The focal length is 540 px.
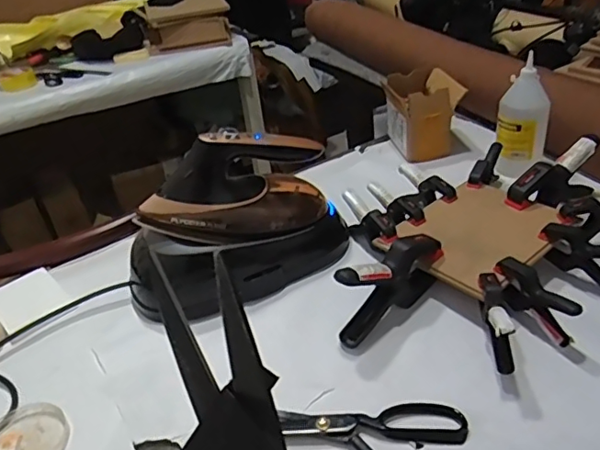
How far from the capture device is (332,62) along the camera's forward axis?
1453mm

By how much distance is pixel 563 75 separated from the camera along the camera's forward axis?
96.1 cm

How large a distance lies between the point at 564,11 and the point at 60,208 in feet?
5.96

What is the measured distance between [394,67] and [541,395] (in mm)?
999

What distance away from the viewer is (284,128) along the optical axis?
222.6 cm

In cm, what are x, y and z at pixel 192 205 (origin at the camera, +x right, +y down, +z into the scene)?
(-13.3, -2.5, 68.0)

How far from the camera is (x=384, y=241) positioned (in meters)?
0.71

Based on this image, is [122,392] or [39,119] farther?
[39,119]

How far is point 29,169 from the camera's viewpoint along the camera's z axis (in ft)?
6.63

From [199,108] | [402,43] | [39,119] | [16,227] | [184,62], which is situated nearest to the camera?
[402,43]

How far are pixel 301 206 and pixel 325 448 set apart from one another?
33.6 cm

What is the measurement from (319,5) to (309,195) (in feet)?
3.22

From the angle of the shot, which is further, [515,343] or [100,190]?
[100,190]

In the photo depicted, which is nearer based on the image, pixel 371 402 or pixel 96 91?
pixel 371 402

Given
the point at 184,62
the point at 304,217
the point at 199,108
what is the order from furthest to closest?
1. the point at 199,108
2. the point at 184,62
3. the point at 304,217

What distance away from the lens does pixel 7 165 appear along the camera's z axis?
198.8 cm

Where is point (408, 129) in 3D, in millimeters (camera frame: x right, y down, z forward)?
(193, -171, 953)

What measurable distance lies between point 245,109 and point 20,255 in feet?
4.01

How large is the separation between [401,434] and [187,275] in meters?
0.37

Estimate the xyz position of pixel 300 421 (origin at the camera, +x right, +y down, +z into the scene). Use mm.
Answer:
(0, 200, 553)

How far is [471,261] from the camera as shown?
0.67m

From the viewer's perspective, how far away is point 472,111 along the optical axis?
106.6 centimetres

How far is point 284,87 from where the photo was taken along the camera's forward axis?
6.902 ft
